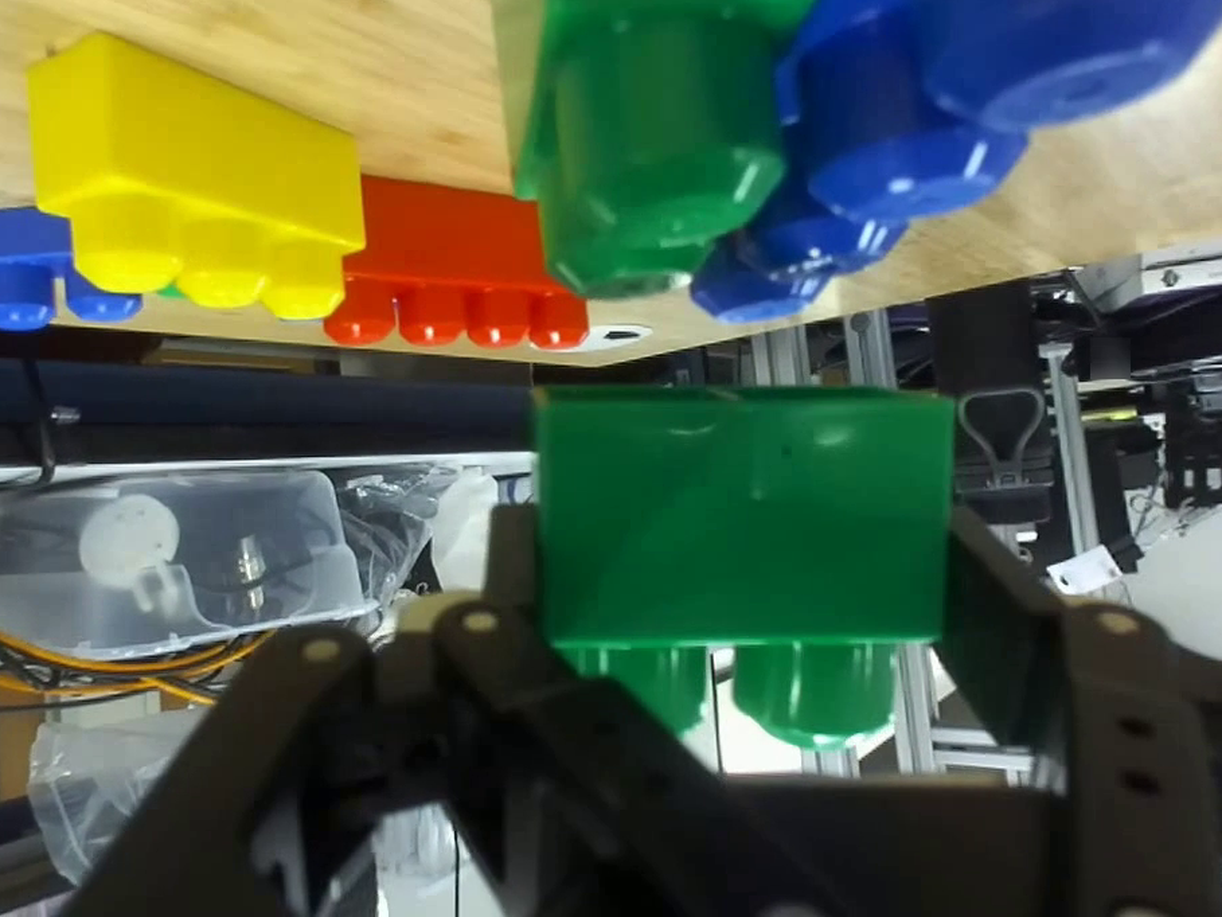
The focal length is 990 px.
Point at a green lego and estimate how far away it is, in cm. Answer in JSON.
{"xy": [744, 504], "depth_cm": 14.5}
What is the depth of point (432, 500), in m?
1.121
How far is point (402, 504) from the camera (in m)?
1.093
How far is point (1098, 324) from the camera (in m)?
0.794
